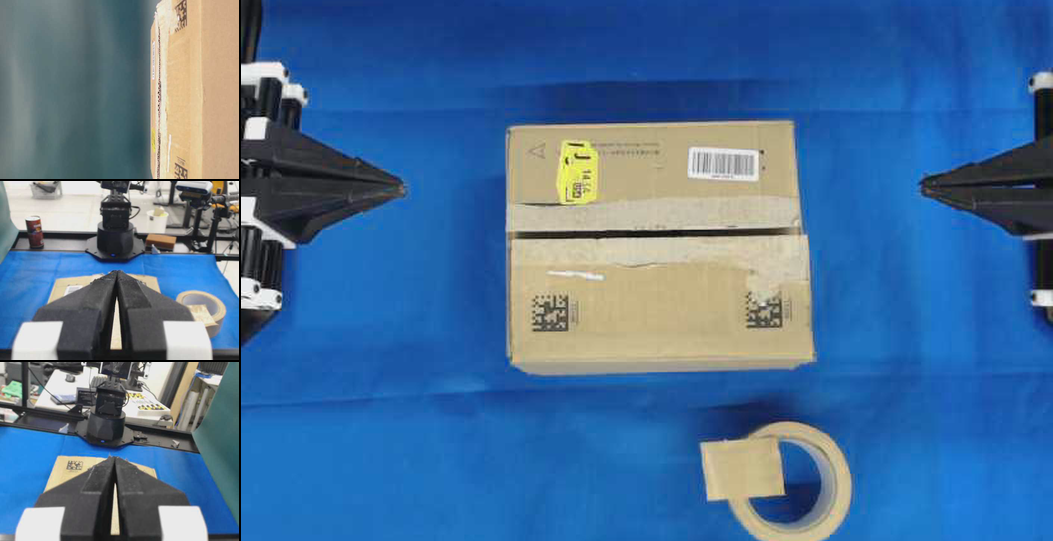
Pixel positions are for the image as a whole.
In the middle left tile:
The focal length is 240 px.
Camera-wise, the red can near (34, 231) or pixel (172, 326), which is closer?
Pretty sure it's pixel (172, 326).
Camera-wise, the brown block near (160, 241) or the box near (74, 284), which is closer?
Pretty sure it's the box.
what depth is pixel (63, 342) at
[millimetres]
Maybe 62 millimetres.
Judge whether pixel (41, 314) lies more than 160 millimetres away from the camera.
nope
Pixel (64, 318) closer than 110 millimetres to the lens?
yep
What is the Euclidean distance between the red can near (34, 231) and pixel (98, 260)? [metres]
It comes to 0.261 metres.
